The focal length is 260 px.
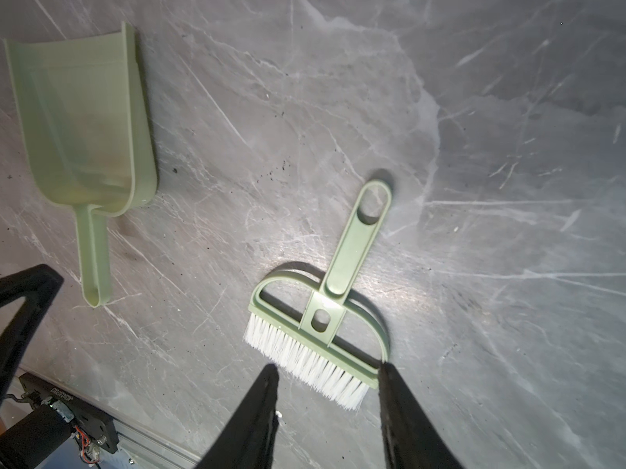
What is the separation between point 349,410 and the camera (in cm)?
21.5

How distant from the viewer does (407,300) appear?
16.4 centimetres

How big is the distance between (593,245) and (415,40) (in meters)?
0.12

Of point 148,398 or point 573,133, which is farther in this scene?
point 148,398

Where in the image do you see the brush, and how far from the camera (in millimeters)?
(328, 300), 176 millimeters

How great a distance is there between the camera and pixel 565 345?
5.37 inches

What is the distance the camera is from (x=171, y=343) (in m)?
0.28

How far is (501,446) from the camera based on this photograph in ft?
0.56

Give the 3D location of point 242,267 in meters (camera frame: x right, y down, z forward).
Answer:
(-0.054, 0.023, 0.207)

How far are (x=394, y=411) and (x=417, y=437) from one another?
1.1 cm

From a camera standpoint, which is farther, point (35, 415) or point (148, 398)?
point (35, 415)

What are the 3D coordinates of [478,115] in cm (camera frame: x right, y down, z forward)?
(7.8, -5.3, 11.9)

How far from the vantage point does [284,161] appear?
0.539ft

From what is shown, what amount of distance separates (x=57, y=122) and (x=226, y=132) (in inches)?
6.75

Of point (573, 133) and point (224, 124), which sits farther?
point (224, 124)

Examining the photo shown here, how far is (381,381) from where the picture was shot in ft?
0.30

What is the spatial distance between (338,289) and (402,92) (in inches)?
4.46

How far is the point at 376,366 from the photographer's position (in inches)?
7.51
